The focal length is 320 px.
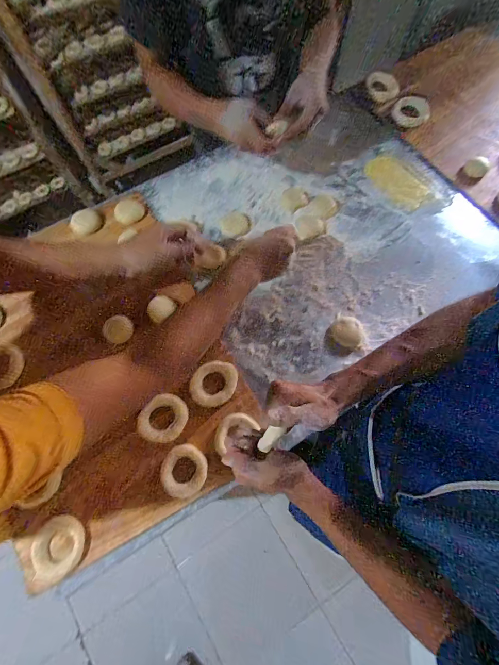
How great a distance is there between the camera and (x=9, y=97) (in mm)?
1219

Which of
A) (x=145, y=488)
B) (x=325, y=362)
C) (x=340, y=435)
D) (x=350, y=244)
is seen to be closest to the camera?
(x=340, y=435)

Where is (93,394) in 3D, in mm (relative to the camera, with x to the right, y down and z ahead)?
(-269, 106, 544)

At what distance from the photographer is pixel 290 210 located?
2.224ft

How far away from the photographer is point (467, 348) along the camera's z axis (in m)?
0.39

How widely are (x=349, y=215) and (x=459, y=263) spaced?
23.8 cm

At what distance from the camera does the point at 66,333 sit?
22.73 inches

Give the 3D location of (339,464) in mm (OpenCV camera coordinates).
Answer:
(117, 170, 409)

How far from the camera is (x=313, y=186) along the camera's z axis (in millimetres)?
692

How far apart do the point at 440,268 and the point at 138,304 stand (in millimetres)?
596

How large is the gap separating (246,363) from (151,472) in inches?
9.22

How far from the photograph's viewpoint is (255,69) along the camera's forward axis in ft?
1.97

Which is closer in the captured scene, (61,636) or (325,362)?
(325,362)

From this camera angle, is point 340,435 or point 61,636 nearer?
point 340,435

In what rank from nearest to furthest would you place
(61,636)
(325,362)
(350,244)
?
1. (325,362)
2. (350,244)
3. (61,636)

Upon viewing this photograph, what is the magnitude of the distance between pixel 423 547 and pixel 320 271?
45.6 cm

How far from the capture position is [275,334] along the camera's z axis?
1.933ft

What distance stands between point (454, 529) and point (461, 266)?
1.594 ft

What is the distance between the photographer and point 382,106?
0.75 m

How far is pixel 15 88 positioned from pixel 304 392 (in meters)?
1.57

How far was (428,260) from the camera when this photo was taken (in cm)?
63.8

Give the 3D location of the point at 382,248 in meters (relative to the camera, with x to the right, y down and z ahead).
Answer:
(0.274, -0.173, 0.648)

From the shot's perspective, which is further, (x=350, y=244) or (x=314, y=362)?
(x=350, y=244)
